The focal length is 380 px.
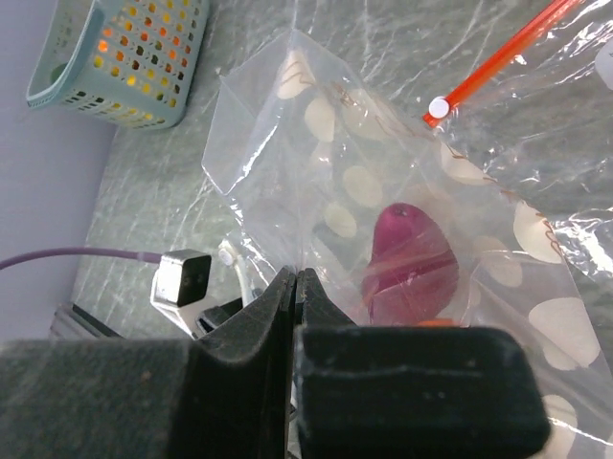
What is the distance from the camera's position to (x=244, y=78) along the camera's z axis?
0.500 meters

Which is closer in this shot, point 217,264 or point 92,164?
point 217,264

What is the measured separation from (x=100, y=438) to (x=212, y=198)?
1.638 feet

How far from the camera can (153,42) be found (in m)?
0.535

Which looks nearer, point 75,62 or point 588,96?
point 588,96

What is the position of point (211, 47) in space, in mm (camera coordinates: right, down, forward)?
(-163, -286, 596)

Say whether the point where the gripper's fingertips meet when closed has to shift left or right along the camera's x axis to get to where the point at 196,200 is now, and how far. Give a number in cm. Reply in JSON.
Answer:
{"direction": "left", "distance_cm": 16.2}

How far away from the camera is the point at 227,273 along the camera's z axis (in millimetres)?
460

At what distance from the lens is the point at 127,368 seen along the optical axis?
32mm

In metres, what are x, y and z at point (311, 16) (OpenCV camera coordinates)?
(-0.002, -0.259, 0.460)

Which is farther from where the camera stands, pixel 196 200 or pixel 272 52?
pixel 196 200

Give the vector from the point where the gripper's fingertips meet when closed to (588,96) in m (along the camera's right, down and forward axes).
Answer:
(0.195, -0.108, 0.111)

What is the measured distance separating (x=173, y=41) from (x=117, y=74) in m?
0.110

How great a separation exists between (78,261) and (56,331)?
0.467ft

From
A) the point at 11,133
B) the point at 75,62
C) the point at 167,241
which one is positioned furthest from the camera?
the point at 11,133

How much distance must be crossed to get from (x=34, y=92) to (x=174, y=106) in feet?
0.695

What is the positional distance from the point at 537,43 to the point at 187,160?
1.523 feet

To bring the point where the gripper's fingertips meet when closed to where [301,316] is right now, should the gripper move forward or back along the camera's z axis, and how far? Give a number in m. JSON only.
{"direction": "back", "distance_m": 0.056}

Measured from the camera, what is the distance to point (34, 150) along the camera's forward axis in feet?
2.293

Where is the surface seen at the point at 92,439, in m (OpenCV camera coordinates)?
(-0.017, 0.016, 0.029)

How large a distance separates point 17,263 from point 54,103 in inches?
14.37

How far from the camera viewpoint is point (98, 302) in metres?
0.663

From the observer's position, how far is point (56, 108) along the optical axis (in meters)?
0.718

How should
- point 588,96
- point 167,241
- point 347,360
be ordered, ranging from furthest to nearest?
point 167,241
point 588,96
point 347,360

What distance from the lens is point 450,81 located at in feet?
1.075

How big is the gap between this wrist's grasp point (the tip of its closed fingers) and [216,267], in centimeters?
34.7

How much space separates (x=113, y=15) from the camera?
0.481 metres
